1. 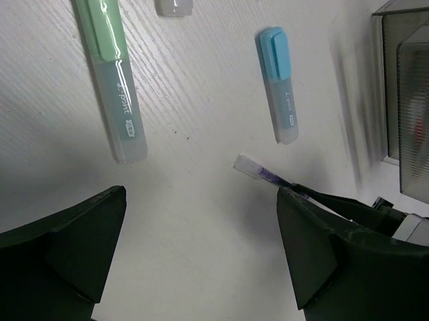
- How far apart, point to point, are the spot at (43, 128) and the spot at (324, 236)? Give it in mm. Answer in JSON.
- {"value_mm": 175}
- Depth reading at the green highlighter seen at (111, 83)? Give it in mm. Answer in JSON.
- {"value_mm": 174}
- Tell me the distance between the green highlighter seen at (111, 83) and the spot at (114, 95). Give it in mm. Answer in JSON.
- {"value_mm": 8}
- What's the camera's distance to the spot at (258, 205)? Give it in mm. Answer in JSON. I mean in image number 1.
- {"value_mm": 318}
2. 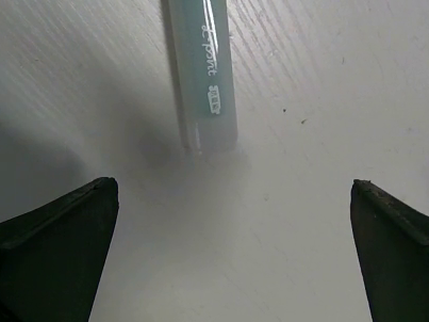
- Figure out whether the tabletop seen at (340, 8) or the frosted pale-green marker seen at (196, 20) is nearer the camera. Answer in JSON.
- {"value": "frosted pale-green marker"}
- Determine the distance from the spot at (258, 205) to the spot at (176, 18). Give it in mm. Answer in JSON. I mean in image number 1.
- {"value_mm": 214}
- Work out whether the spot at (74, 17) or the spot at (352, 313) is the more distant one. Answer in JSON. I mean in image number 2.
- {"value": "spot at (352, 313)"}
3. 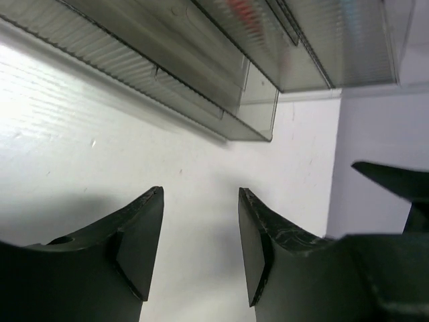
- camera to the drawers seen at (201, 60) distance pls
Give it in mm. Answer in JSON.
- {"value_mm": 235}
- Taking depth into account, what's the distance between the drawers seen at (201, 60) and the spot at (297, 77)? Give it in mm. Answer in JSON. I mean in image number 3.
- {"value_mm": 87}
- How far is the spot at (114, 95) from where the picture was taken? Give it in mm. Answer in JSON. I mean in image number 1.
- {"value_mm": 178}
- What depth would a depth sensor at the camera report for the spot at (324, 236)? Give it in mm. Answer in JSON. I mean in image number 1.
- {"value_mm": 85}
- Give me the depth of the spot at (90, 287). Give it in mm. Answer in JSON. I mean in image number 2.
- {"value_mm": 131}
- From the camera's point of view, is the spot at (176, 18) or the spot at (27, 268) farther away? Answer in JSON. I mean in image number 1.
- {"value": "spot at (176, 18)"}
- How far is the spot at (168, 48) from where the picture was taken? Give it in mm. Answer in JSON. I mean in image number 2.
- {"value_mm": 179}
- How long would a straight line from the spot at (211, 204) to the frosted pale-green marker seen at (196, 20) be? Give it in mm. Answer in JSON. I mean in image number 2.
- {"value_mm": 95}
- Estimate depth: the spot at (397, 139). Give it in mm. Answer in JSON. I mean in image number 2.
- {"value_mm": 241}
